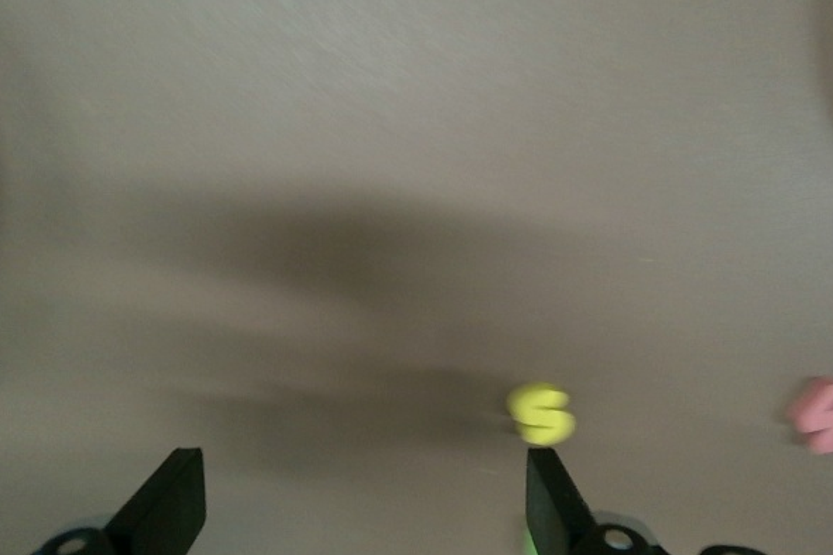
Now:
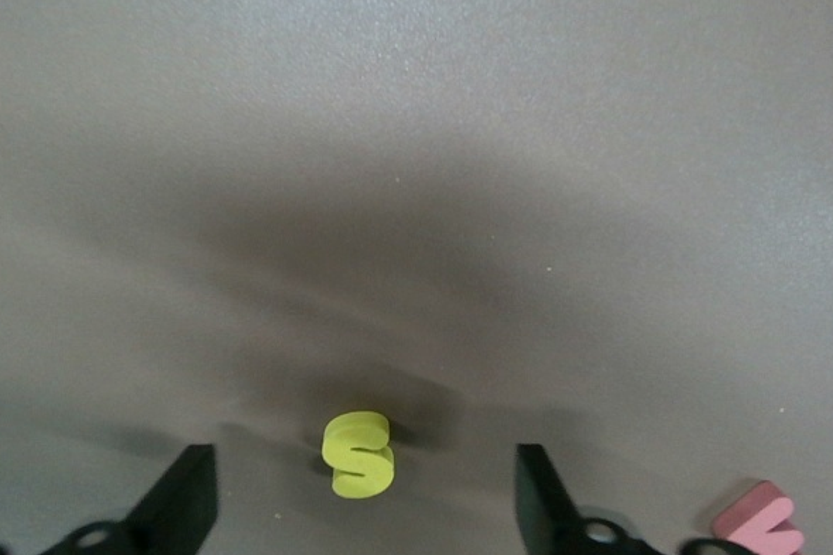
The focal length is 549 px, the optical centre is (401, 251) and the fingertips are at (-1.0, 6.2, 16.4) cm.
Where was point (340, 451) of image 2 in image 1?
[527, 411]
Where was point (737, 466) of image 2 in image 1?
[792, 371]
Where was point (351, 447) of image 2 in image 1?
[536, 407]
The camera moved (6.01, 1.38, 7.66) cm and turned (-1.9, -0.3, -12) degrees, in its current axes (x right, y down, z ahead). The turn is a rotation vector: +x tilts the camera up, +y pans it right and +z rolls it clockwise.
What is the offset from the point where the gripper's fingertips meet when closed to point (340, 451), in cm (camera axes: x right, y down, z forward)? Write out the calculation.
Same point in image 1: (527, 411)
Lens distortion: small
Without the rotation = (527, 411) rotated by (1.9, 0.3, 12) degrees = (495, 414)
Parallax in x = 495 - 340 = 155 px
Pixels from centre = 495 - 401 = 94 px
Depth = (focal length * move right - pixels from centre * move ahead) / parallax = (549 * 6.01 - 94 * 7.66) / 155 = (3299.49 - 720.04) / 155 = 2579.45 / 155 = 16.6 cm
Right of the camera = (x - centre x) * depth / focal length = (340 - 401) * 16.6 / 549 = -1.8 cm
Down from the camera = (y - centre y) * depth / focal length = (451 - 251) * 16.6 / 549 = 6.0 cm
From the fingertips = (right, down, depth) - fingertips = (-1.8, 6.0, 16.6) - (-1.0, 6.2, 16.4) = (-0.8, -0.2, 0.2) cm
Would closing now pinch that exact spot? yes
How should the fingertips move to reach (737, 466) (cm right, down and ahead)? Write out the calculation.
Same point in image 1: (792, 371)
Lens distortion: small
Without the rotation = (792, 371) rotated by (1.9, 0.3, 12) degrees = (761, 431)
Parallax in y = 431 - 466 = -35 px
Pixels from centre = 431 - 251 = 180 px
Depth = (focal length * move down - pixels from centre * move ahead) / parallax = (549 * 1.38 - 180 * 7.66) / (-35) = (757.62 - 1378.8) / (-35) = -621.18 / (-35) = 17.7 cm
Right of the camera ~ 11.0 cm
Down from the camera ~ 7.1 cm
From the fingertips = (right, down, depth) - fingertips = (11.0, 7.1, 17.7) - (-1.0, 6.2, 16.4) = (12.0, 0.9, 1.3) cm
Would closing now pinch that exact spot? no
